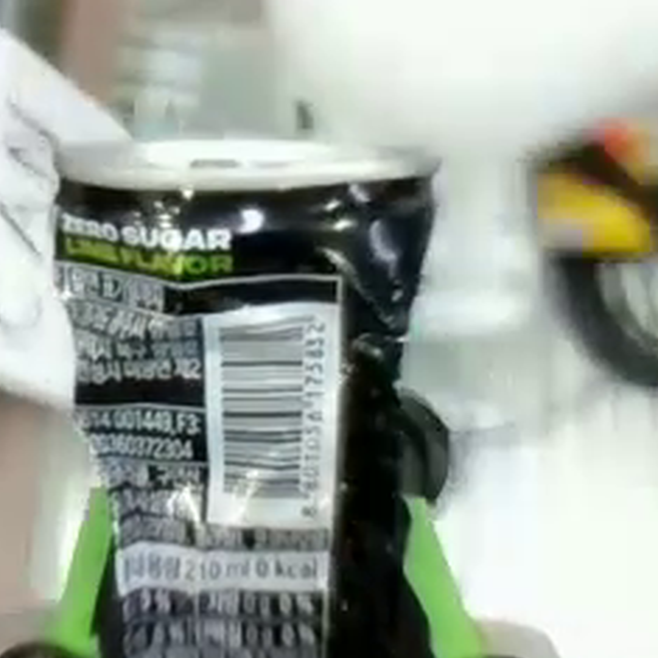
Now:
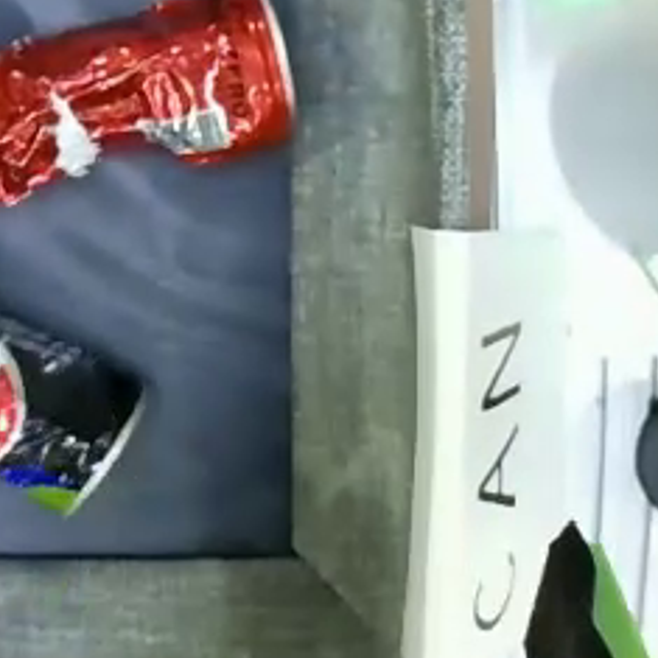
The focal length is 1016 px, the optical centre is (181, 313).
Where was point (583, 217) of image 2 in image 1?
hidden
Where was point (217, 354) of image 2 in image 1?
out of view
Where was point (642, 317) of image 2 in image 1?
hidden
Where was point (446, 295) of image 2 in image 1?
out of view
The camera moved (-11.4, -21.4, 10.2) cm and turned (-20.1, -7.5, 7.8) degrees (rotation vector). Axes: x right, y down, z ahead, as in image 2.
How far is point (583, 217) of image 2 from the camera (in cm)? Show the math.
In image 1: hidden, so can't triangulate
Depth ≈ 48.3 cm
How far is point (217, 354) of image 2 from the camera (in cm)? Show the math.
In image 1: out of view, so can't triangulate
Depth ≈ 34.1 cm
